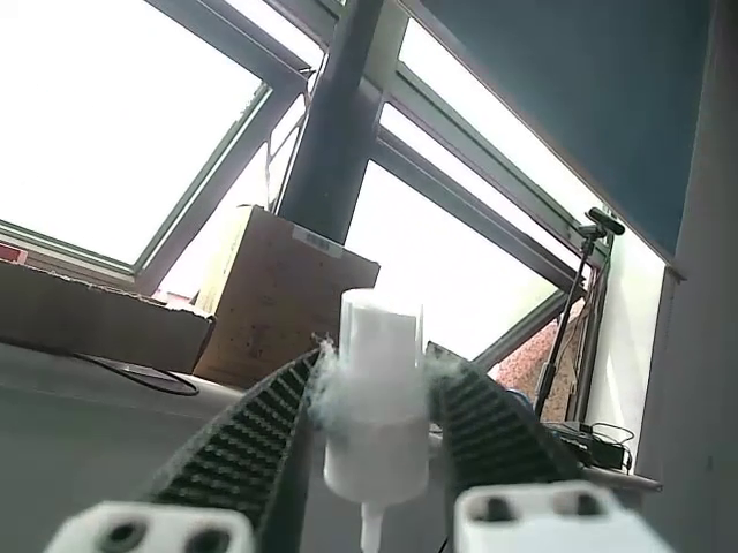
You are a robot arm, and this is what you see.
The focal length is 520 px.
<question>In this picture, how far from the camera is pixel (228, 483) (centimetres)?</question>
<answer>The depth is 8.5 centimetres.</answer>
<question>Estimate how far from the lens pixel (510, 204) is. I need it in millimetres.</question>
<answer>Estimated at 1331 millimetres.</answer>
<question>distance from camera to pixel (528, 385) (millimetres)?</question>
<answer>1421 millimetres from the camera.</answer>
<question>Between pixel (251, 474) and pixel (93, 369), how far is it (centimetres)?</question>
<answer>Close to 39.0 centimetres.</answer>
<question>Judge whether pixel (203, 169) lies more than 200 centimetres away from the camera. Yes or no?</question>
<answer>No</answer>
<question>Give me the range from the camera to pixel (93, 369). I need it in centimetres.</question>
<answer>Around 41.8 centimetres.</answer>
